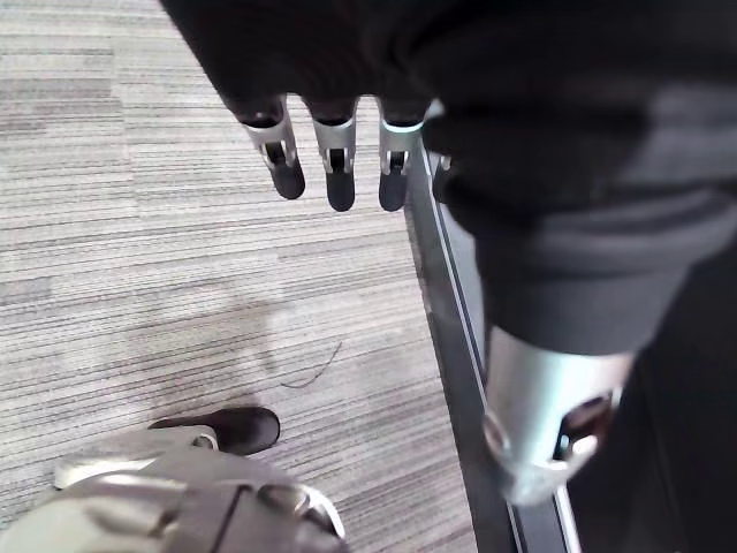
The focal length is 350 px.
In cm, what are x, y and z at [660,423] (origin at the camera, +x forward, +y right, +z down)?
(59.9, 47.2, 22.8)

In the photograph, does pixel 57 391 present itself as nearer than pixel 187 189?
Yes

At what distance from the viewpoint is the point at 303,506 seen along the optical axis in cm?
21.9

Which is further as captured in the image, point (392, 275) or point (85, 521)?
point (392, 275)

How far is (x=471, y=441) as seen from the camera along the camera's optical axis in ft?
1.881

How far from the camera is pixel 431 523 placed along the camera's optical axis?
23.19 inches

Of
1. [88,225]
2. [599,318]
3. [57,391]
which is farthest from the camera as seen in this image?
[88,225]

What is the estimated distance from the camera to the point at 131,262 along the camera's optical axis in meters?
0.527

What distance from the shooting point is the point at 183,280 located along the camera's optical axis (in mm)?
544

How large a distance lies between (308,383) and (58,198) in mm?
459

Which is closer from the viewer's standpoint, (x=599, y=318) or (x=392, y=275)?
(x=599, y=318)

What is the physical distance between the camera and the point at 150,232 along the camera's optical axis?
54.1cm

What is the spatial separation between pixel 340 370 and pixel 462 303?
0.758 feet

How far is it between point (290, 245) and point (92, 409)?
36.1 cm

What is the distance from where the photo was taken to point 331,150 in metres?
0.153

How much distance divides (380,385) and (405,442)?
0.105 meters

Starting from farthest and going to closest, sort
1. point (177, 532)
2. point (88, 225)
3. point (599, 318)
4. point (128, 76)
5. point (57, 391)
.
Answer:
1. point (128, 76)
2. point (88, 225)
3. point (57, 391)
4. point (177, 532)
5. point (599, 318)

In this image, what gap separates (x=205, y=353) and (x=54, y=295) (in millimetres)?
215

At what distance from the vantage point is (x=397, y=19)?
0.059m

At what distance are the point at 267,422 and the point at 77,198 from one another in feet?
1.427

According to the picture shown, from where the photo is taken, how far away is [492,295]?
0.077m

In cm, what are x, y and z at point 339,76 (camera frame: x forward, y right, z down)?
(8.6, -1.0, -5.2)

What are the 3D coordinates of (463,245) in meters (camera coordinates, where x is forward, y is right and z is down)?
(0.548, 0.129, -0.066)
